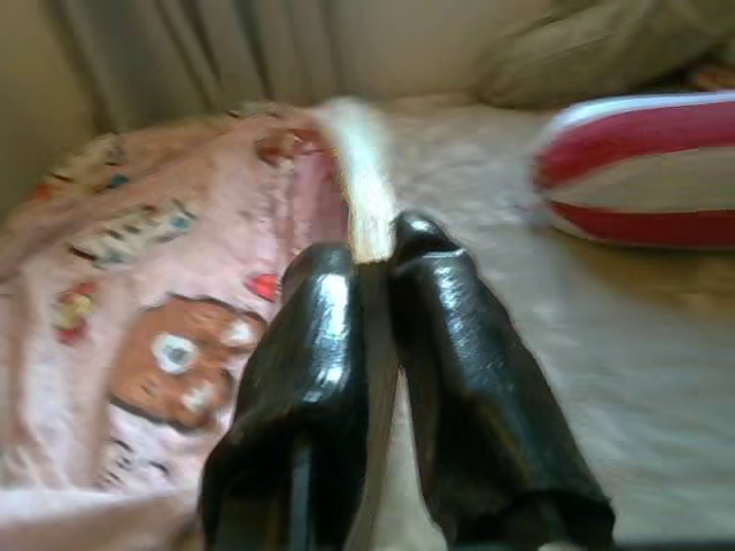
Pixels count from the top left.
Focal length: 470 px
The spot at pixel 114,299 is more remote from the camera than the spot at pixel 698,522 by 27.9 centimetres.
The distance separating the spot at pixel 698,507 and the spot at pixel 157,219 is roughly 84.2 centimetres.
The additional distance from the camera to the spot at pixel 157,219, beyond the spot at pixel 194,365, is 26.1 centimetres.
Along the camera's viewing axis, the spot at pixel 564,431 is 7.0 centimetres out.
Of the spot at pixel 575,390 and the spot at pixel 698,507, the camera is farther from the spot at pixel 575,390.
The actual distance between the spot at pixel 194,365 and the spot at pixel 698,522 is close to 53.1 centimetres.
